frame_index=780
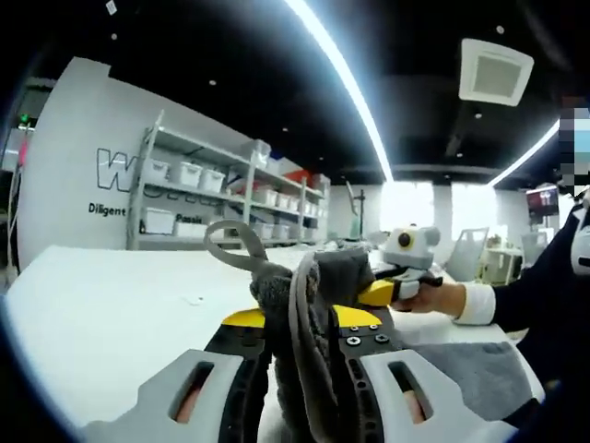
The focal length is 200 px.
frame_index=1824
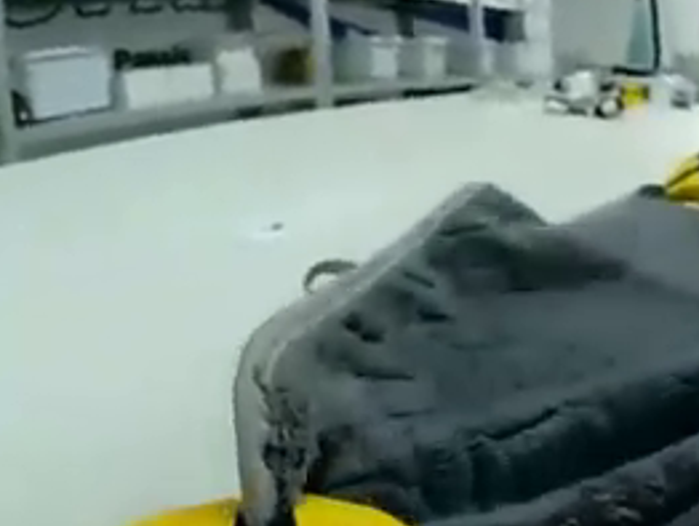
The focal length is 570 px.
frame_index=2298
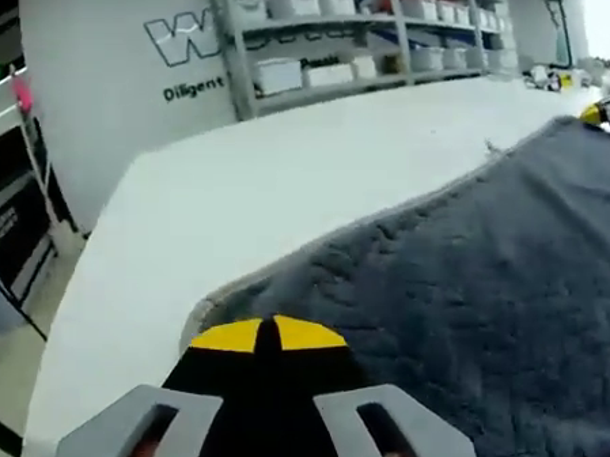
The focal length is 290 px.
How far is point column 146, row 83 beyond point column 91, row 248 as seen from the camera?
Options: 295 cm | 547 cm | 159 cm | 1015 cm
159 cm
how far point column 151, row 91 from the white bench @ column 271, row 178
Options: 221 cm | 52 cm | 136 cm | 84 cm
221 cm
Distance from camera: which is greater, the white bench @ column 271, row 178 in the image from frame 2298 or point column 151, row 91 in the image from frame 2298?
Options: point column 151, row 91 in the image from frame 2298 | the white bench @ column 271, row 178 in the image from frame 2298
point column 151, row 91 in the image from frame 2298
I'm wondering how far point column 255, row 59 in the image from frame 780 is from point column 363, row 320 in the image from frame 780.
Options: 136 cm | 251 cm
251 cm
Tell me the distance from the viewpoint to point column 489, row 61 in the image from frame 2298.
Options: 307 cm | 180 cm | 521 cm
307 cm
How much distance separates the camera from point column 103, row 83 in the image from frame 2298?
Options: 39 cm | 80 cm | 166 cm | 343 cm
166 cm
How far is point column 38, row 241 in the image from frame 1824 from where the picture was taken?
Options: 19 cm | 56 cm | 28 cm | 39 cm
39 cm
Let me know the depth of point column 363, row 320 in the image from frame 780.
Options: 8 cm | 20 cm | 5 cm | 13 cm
8 cm
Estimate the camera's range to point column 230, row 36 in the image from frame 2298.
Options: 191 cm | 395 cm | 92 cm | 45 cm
191 cm
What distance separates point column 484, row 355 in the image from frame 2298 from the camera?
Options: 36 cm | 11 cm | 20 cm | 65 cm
11 cm
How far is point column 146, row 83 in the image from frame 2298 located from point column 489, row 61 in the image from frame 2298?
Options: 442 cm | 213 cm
442 cm
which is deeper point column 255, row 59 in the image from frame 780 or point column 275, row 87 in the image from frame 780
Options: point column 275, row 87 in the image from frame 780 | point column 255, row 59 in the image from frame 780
point column 275, row 87 in the image from frame 780
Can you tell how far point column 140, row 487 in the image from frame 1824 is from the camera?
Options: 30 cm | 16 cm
16 cm
